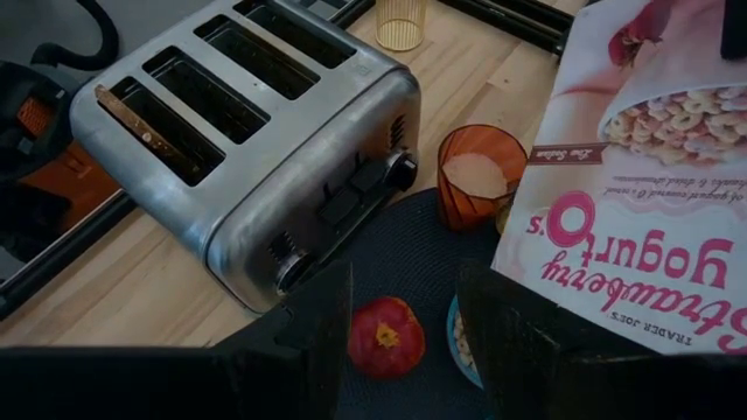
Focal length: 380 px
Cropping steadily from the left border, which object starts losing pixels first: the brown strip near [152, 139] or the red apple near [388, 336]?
the brown strip
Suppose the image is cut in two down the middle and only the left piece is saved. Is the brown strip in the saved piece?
yes
